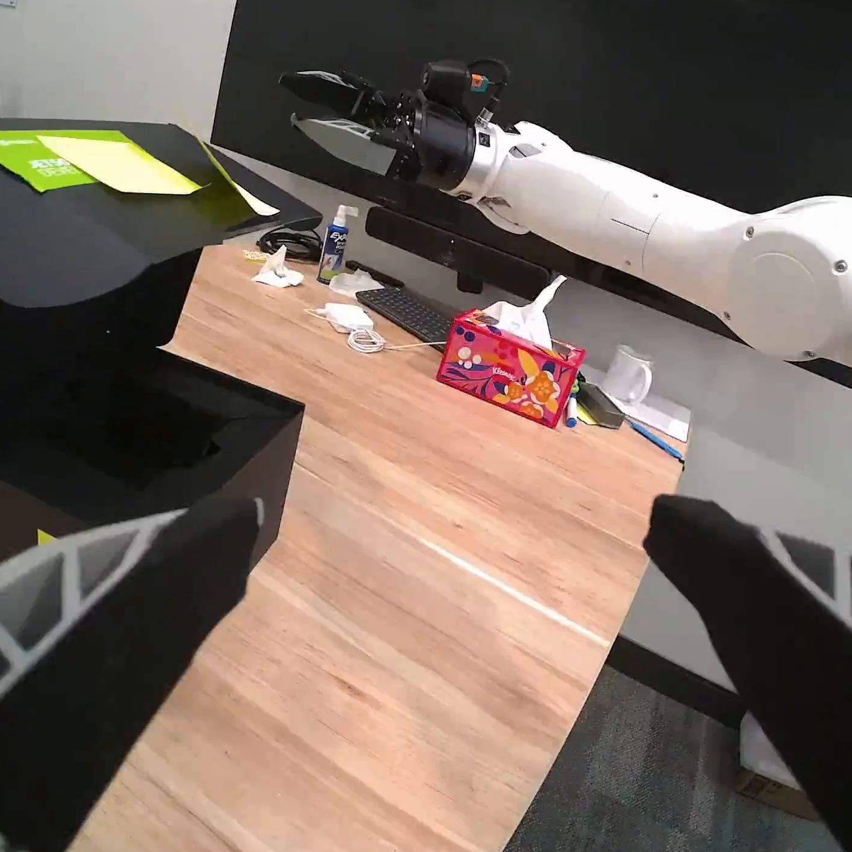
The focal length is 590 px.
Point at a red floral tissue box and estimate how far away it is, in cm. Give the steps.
Pixel: (489, 363)
Opposite edges: (448, 344), (572, 390)
Span in pixels = √((572 − 448)² + (390 − 344)²) = 132 px
Real span ≈ 22.6 cm
Distance from the camera = focal length × real span ÷ span in pixels = 590 × 22.6 ÷ 132 = 101.0 cm
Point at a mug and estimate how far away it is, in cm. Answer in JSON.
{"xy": [629, 375], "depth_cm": 120.1}
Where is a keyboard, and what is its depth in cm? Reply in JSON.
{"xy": [407, 308], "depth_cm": 136.4}
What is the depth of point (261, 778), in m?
0.356
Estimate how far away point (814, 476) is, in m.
1.223
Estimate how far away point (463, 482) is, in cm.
77.0
